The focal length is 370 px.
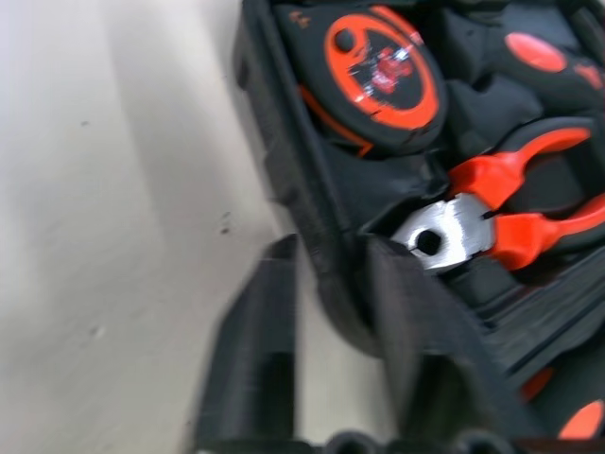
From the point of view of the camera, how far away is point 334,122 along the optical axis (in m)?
0.117

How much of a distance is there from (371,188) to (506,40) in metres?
0.104

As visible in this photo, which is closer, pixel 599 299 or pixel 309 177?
pixel 309 177

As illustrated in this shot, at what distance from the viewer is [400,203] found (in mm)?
121

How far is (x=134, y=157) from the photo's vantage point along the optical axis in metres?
0.114

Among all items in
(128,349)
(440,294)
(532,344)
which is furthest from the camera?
(532,344)

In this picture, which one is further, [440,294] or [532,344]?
[532,344]

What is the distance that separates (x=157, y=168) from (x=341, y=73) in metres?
0.066

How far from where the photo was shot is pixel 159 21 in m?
0.129

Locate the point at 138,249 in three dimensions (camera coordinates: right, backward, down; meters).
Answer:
(-0.048, -0.107, 0.006)

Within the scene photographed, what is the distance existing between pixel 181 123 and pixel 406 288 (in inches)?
3.56

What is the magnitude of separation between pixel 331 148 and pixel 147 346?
0.258 ft

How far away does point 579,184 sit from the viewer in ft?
0.544

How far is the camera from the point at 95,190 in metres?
0.107

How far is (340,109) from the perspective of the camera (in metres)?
0.118

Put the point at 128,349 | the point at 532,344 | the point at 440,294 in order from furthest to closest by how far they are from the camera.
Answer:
the point at 532,344
the point at 128,349
the point at 440,294

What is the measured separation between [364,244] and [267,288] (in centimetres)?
4.1

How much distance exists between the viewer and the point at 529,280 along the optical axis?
129mm

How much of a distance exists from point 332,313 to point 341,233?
3.3cm

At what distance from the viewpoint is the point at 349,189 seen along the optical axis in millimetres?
116

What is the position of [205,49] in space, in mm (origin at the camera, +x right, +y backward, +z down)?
(-35, -133, -64)

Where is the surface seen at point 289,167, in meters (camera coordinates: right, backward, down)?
(-0.004, -0.109, -0.017)

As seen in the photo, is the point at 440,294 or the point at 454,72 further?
the point at 454,72
